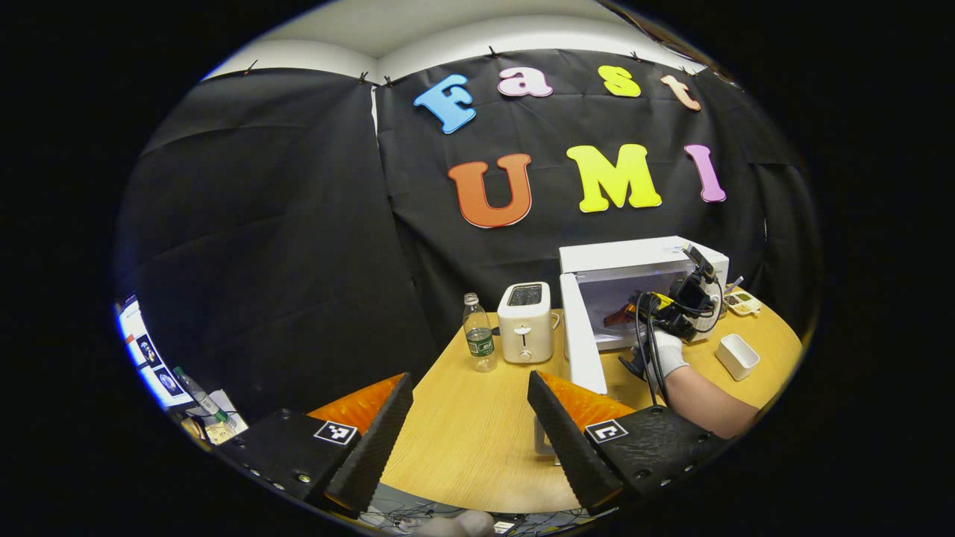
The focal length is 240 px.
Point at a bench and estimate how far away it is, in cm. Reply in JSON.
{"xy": [477, 432], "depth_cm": 32.7}
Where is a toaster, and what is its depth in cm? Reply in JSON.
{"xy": [525, 321], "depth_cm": 47.7}
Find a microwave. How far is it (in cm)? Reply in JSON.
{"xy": [642, 258], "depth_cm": 41.6}
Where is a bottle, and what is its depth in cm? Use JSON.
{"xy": [479, 332], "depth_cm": 48.0}
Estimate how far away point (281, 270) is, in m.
0.53
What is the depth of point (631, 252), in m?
0.47
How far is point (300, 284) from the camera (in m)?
0.58
